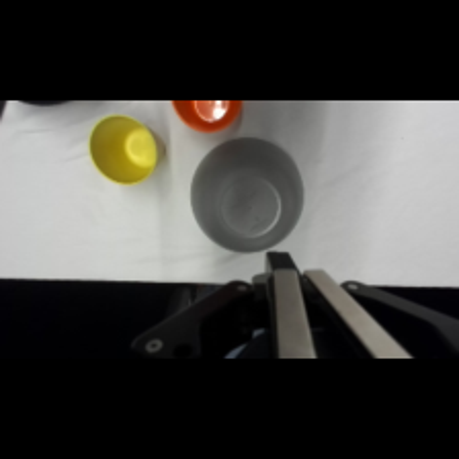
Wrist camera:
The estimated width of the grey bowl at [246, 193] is 15.4 cm.
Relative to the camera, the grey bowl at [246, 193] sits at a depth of 32.8 cm.
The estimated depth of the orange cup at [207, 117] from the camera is 35.1 cm.
